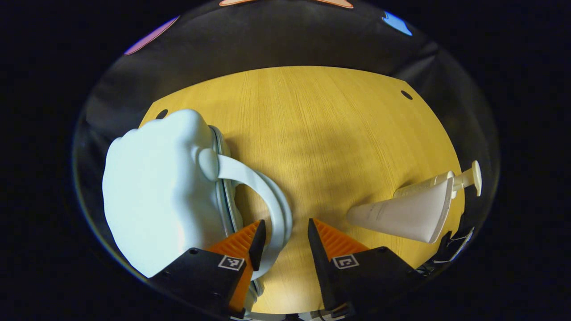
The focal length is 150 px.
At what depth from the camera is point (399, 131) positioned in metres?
0.27

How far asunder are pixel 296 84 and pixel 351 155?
10.18 inches

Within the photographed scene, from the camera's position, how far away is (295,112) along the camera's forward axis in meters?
0.28

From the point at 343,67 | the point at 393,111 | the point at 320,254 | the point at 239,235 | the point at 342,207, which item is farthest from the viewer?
the point at 343,67

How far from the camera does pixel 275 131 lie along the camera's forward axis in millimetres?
260

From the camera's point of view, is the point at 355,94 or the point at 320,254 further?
the point at 355,94

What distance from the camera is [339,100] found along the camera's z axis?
0.30 meters

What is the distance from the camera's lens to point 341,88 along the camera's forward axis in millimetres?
325

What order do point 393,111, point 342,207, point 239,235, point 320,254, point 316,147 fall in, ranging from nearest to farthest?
point 320,254 → point 239,235 → point 342,207 → point 316,147 → point 393,111

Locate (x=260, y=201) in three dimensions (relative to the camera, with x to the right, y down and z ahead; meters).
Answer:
(-0.038, 0.064, 0.205)

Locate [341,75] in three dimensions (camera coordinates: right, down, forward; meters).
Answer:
(0.183, -0.332, 0.360)

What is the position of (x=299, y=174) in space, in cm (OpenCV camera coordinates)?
(2.2, 2.0, 22.7)

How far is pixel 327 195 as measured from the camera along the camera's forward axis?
0.21 m

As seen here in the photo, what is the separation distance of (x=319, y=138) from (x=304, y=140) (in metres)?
0.03

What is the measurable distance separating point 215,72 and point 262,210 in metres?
0.48

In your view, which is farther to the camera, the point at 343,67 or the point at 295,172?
the point at 343,67

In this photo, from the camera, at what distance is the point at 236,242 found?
8.9cm

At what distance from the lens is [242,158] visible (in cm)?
23.3

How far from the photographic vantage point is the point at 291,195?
0.694ft

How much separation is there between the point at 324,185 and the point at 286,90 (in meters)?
0.27

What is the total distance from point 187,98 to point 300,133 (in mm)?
392

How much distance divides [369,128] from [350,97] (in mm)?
120

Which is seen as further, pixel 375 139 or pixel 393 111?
pixel 393 111
